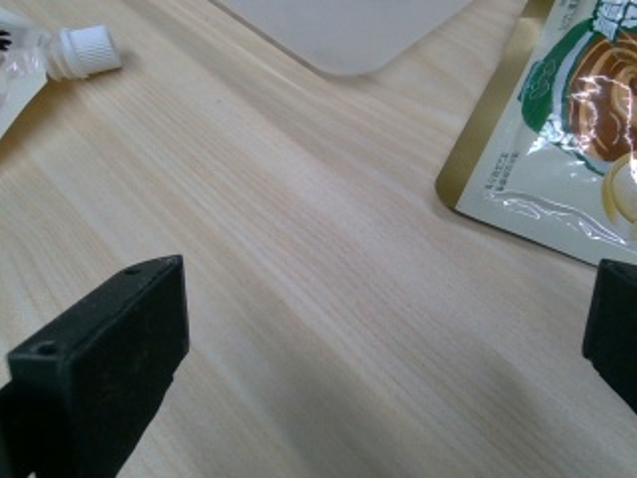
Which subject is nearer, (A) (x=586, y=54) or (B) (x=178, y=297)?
(B) (x=178, y=297)

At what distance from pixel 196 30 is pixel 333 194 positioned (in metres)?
0.117

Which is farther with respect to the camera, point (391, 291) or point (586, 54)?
point (586, 54)

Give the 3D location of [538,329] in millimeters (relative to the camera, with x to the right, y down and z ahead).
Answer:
(64, 26, 122)

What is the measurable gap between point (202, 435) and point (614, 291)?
10.4 cm

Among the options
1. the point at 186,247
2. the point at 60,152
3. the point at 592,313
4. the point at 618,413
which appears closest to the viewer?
the point at 592,313

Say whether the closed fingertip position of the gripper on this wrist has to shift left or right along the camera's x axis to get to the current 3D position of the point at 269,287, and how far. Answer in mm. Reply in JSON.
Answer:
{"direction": "left", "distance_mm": 30}

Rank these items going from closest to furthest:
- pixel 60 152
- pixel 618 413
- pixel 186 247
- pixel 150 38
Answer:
pixel 618 413 < pixel 186 247 < pixel 60 152 < pixel 150 38

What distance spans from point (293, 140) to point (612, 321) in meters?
0.122

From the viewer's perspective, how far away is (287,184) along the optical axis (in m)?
0.157

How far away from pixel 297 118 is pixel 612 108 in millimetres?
114

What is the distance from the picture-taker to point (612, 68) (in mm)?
150

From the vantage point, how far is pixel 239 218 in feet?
0.498

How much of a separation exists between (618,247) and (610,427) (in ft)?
0.179

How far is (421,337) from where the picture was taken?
0.125 meters

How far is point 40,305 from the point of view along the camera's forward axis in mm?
142

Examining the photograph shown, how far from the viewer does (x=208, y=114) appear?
178 millimetres

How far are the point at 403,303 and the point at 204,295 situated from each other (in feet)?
0.204

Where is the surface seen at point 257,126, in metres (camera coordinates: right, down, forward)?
(-0.024, -0.044, 0.173)

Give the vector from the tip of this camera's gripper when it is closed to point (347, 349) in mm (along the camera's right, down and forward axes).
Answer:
(-6, 26, 14)

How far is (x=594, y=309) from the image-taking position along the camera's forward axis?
0.083m

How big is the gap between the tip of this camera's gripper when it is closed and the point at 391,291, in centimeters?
2.5

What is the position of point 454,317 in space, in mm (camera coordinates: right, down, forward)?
(41, 23, 127)

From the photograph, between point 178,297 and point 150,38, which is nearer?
point 178,297

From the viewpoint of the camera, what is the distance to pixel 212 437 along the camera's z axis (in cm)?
11.7

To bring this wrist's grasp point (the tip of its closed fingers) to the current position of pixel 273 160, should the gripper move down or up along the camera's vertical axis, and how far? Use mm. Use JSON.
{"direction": "up", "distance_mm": 36}

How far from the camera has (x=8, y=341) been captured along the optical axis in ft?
0.451
